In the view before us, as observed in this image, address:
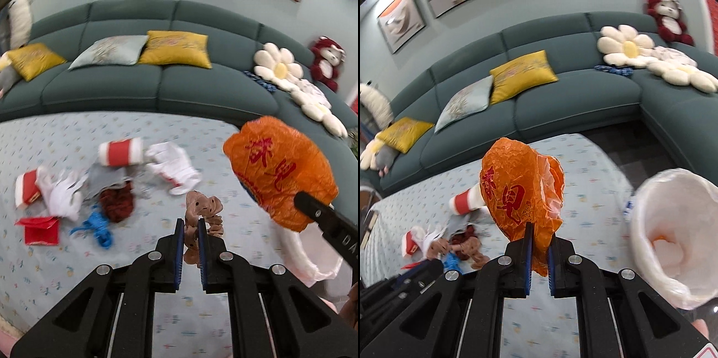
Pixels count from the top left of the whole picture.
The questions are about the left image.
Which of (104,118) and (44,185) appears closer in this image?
(44,185)

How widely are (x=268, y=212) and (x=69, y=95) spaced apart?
967mm

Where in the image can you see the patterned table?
(52, 275)

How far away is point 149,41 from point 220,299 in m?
1.312

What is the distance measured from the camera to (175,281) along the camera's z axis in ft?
0.206

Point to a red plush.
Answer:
(326, 61)

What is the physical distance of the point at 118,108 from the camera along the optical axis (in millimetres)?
774

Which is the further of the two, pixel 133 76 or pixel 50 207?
pixel 133 76

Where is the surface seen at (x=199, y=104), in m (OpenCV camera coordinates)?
(0.097, -0.372, 0.789)

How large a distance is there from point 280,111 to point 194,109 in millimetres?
520

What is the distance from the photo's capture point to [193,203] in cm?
14.0

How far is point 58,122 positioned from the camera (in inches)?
15.45

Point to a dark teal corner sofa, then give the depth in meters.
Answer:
(162, 88), 0.741 meters

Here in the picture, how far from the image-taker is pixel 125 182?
28.3cm

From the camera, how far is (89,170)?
12.59 inches

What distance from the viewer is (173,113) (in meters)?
0.835

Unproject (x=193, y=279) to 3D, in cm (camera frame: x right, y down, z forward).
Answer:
(2.0, 15.7, 23.2)

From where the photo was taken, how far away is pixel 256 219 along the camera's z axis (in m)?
0.310

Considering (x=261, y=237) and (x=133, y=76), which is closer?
(x=261, y=237)

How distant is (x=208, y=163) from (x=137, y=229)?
0.688ft

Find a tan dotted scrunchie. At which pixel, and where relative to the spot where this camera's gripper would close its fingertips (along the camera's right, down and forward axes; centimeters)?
[204,212], offset (1.2, -0.7, 1.0)
